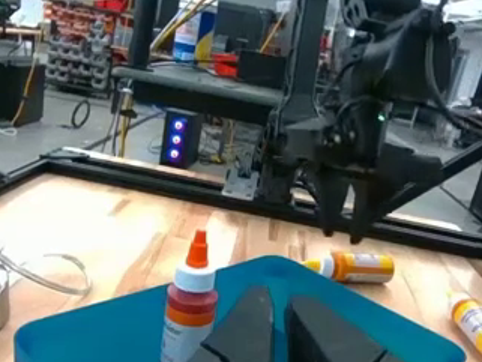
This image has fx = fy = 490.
Looking at this image, is the gripper to the left of the teal tray at x=87, y=349? Yes or no?
No

Across the image, toward the teal tray at x=87, y=349, which way does the orange-topped bottle at x=194, y=296 need to go? Left or right?
Left

